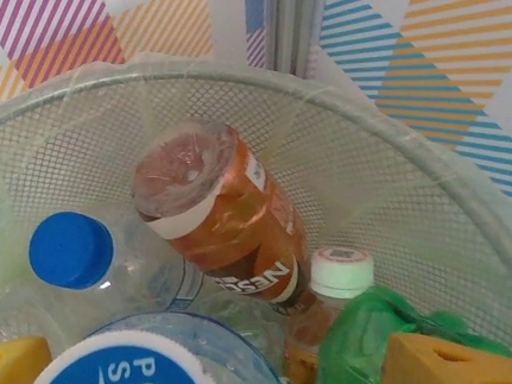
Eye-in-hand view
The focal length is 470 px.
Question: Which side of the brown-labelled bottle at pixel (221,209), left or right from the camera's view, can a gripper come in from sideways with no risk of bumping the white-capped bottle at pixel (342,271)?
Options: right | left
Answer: left

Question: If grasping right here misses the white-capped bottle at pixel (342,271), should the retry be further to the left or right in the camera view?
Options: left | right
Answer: right

